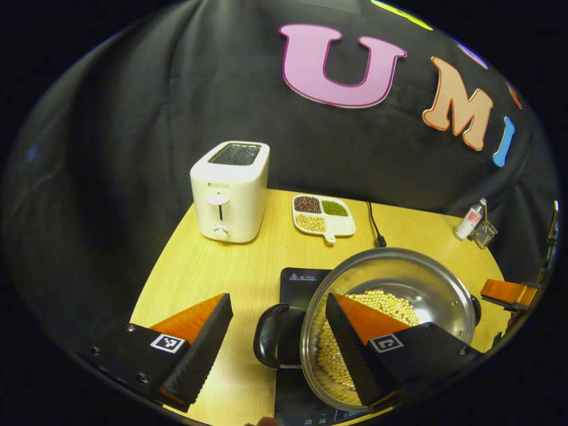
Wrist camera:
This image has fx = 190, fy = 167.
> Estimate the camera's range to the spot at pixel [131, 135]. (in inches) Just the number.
11.3
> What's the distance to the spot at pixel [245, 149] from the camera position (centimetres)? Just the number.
40.2
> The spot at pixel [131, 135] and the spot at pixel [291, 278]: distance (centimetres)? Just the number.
47.2
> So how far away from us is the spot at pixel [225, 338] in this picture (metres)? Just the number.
0.193
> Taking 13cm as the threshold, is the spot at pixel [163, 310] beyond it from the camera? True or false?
True
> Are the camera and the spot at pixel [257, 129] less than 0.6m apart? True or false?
True
